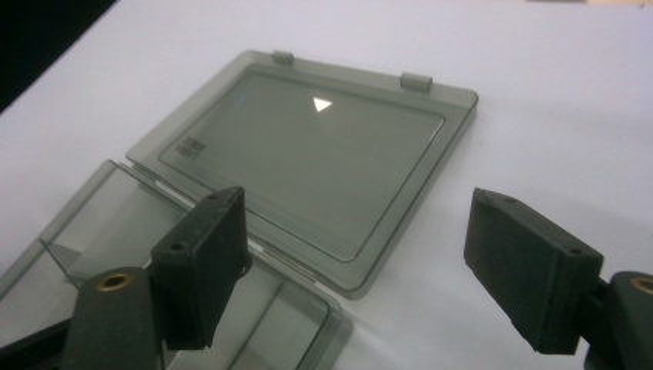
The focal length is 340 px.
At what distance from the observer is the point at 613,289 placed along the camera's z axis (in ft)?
0.199

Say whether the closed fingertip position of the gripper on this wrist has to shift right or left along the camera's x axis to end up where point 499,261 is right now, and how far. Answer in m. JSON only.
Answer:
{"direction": "right", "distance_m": 0.034}

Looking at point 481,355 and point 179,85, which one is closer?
point 481,355

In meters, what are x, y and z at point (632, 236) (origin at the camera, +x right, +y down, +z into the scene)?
(0.129, 0.022, 0.140)

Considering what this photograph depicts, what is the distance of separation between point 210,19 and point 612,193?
392mm

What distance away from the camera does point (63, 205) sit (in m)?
0.294

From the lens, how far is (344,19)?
28.8 centimetres

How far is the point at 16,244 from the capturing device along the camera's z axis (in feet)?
0.947

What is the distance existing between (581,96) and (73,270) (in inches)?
11.61

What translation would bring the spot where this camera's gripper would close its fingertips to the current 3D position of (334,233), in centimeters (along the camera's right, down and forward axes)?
(-0.4, 2.1, 7.7)

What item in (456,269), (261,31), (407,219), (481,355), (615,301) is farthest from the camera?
(261,31)

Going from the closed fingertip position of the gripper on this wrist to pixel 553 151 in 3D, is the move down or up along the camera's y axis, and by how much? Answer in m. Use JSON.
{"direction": "up", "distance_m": 0.023}

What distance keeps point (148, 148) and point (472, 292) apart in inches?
10.82

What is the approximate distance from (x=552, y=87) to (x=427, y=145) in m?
0.076

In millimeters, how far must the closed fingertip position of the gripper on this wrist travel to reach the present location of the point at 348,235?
77

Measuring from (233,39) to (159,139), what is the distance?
12.6 centimetres

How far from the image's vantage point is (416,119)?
20.9 cm

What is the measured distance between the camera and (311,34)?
0.961 ft

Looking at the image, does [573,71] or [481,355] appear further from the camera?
[573,71]

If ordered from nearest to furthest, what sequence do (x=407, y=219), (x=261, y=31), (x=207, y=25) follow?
1. (x=407, y=219)
2. (x=261, y=31)
3. (x=207, y=25)

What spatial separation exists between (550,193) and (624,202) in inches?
1.09

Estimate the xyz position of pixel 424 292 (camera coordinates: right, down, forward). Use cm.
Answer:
(4.7, 5.1, 15.8)

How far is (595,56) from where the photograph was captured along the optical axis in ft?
0.615

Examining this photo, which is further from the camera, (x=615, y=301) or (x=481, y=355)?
(x=481, y=355)

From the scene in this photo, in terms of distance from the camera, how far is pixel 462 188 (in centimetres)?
17.7

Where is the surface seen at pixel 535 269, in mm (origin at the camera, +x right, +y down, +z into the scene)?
(45, 18, 71)

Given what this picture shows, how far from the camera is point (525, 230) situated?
74mm
